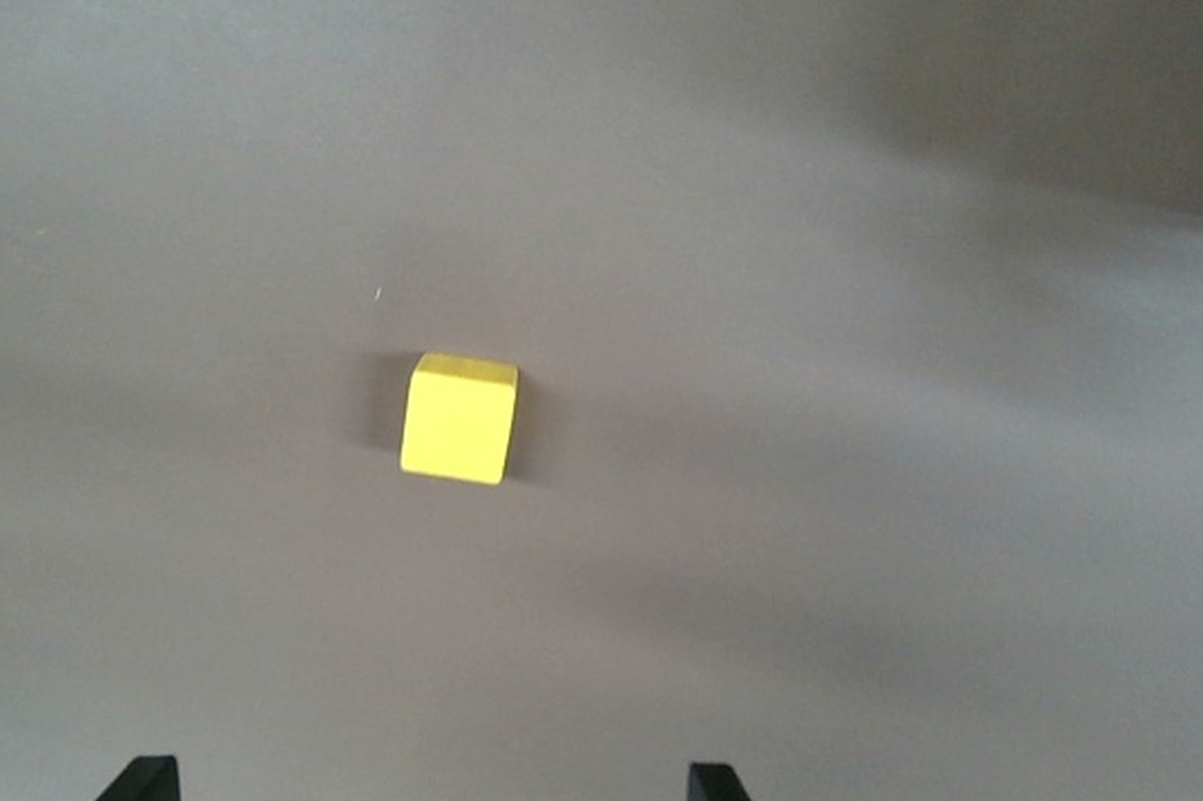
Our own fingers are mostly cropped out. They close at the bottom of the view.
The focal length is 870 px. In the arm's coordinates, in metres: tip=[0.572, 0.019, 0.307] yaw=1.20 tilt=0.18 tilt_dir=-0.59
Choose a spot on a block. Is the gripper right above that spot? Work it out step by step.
Block: pixel (460, 420)
Where the gripper would land: (491, 439)
Gap right in the picture: about -0.014 m
Gap up in the picture: about 0.009 m
Picture right, in the arm's axes = (cos(yaw), sin(yaw)) = (cos(1.20), sin(1.20)) = (0.362, 0.932)
Picture up, in the arm's axes = (-sin(yaw), cos(yaw)) = (-0.932, 0.362)
Move = gap right * picture right + gap up * picture up = -0.014 * (0.362, 0.932) + 0.009 * (-0.932, 0.362) = (-0.013, -0.010) m
New position = tip + move = (0.572, 0.019) + (-0.013, -0.010) = (0.559, 0.009) m
Length of the move = sqrt((-0.013)^2 + (-0.010)^2) = 0.016 m
Lined up (within 0.02 m)? 0.016 < 0.02, so yes
